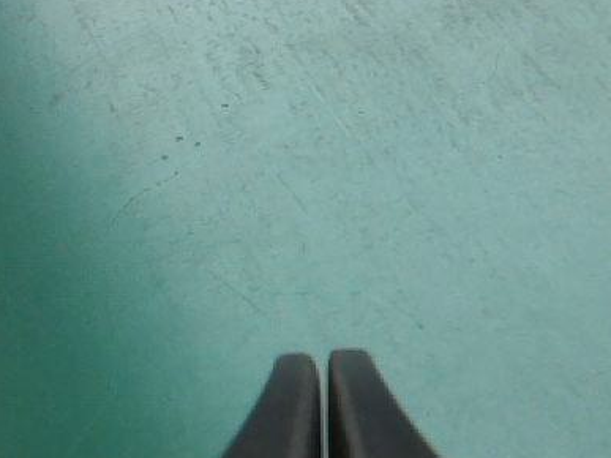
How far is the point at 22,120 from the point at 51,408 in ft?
0.504

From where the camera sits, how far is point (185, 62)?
0.391 meters

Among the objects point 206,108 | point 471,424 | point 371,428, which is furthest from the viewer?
point 206,108

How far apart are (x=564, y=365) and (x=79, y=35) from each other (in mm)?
290

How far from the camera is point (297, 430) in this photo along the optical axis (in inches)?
3.63

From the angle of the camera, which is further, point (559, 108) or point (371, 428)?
point (559, 108)

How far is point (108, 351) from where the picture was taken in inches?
11.49

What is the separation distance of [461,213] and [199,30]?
6.98 inches

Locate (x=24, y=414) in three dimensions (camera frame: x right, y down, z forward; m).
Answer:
(-0.098, 0.065, 0.279)

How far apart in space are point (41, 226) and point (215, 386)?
0.359ft

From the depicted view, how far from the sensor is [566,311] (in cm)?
28.8

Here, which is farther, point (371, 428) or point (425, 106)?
point (425, 106)

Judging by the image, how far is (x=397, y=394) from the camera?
10.76 inches

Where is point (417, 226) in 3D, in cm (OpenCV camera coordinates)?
(4.6, -0.1, 31.7)

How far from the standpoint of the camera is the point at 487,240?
1.017 feet

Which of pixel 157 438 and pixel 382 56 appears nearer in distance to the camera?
pixel 157 438

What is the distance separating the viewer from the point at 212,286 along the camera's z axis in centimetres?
30.7

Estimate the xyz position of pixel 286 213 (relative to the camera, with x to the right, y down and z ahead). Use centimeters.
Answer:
(-0.8, -0.6, 32.7)

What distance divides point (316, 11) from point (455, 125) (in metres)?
0.109

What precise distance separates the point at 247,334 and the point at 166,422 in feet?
0.140

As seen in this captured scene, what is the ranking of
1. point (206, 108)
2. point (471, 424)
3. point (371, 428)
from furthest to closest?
point (206, 108), point (471, 424), point (371, 428)

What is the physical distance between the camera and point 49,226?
33.0 cm

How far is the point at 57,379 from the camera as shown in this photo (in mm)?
286
